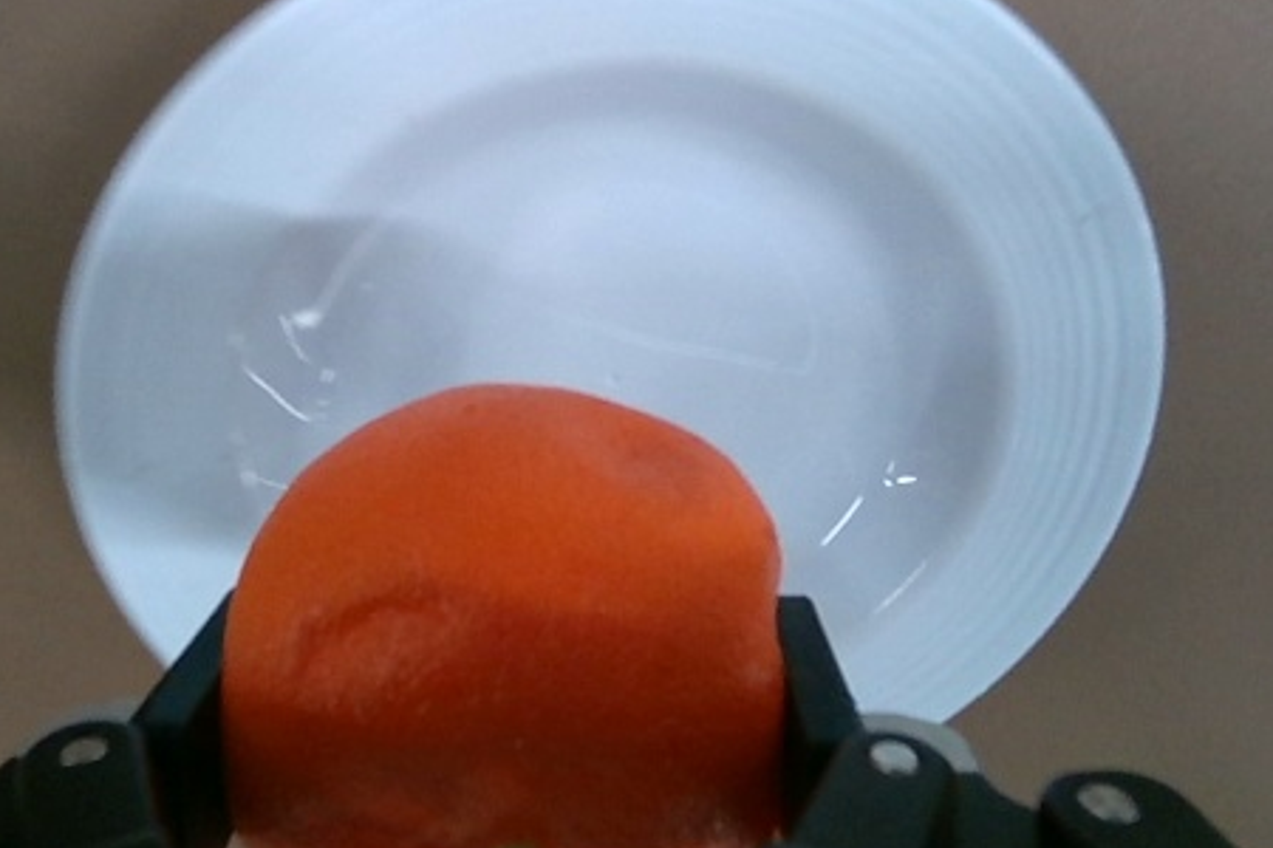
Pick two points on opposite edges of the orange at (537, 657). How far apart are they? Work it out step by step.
Actual span ≈ 6.5 cm
Edge pixels: (224, 657), (779, 657)
Span in the image = 779 - 224 = 555 px
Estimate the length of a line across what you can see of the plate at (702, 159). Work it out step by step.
Actual span ≈ 21.3 cm
Edge pixels: (84, 247), (1161, 330)
Span in the image = √((1161 - 84)² + (330 - 247)²) = 1080 px
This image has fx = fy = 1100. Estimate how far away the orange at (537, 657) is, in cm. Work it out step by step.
Depth = focal length × actual span / span in the image = 1100 × 6.5 / 555 = 12.9 cm
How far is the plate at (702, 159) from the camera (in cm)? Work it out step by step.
Depth = focal length × actual span / span in the image = 1100 × 21.3 / 1080 = 21.7 cm
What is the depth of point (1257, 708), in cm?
29.6
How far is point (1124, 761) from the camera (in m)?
0.300
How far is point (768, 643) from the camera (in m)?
0.130
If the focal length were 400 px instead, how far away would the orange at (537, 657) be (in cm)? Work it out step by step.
Depth = focal length × actual span / span in the image = 400 × 6.5 / 555 = 4.7 cm
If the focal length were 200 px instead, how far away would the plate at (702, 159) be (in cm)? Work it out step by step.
Depth = focal length × actual span / span in the image = 200 × 21.3 / 1080 = 3.9 cm
